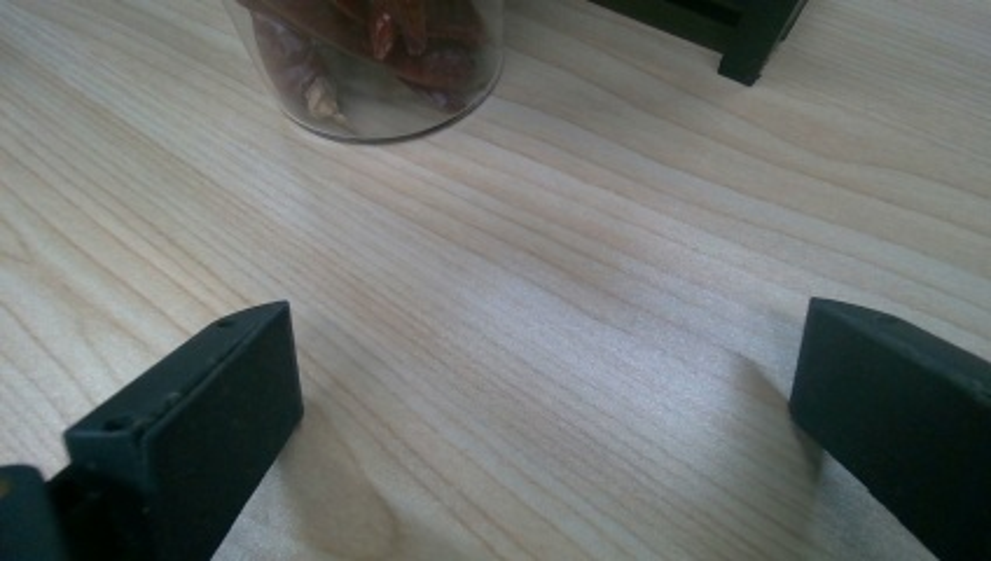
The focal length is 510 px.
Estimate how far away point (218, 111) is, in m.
0.131
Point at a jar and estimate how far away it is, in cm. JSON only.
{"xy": [379, 68], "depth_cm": 10.9}
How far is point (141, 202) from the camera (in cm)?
11.8
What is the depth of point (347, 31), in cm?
10.2
